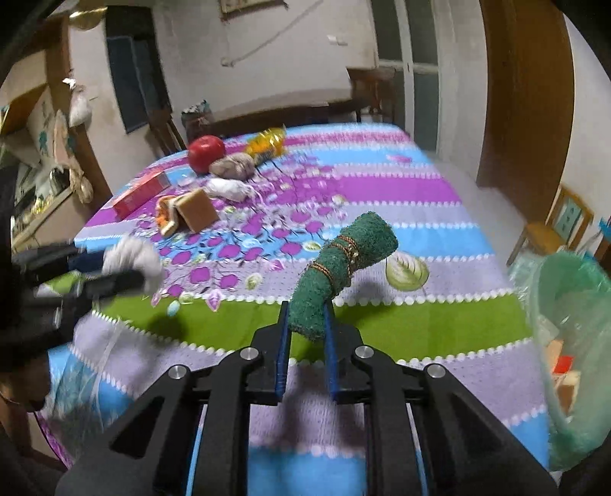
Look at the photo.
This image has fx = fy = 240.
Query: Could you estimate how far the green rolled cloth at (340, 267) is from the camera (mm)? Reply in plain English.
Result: In this image, the depth of the green rolled cloth at (340, 267) is roughly 132 millimeters.
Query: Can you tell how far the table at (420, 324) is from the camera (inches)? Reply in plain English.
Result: In camera coordinates, the table at (420, 324) has a depth of 5.8 inches.
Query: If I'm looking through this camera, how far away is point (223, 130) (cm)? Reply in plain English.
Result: In this image, the depth of point (223, 130) is roughly 110.7 centimeters.
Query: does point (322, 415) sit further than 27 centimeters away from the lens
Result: No.
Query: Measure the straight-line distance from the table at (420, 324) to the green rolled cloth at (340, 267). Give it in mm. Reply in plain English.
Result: The real-world distance between the table at (420, 324) and the green rolled cloth at (340, 267) is approximately 76 millimeters.
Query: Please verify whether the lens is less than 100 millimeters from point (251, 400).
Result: Yes.
